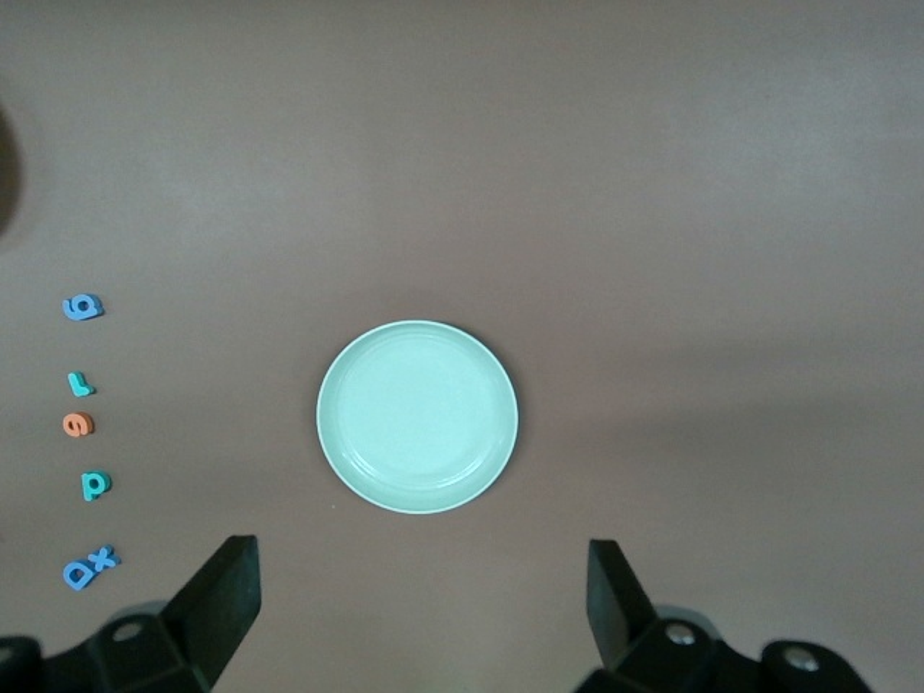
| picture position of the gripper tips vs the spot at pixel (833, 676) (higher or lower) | Higher |
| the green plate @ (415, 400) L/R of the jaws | Left |
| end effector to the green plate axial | 404 mm |
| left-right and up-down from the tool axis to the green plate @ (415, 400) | Left: 37 mm; down: 40 mm |
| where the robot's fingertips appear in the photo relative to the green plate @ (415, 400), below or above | Below |
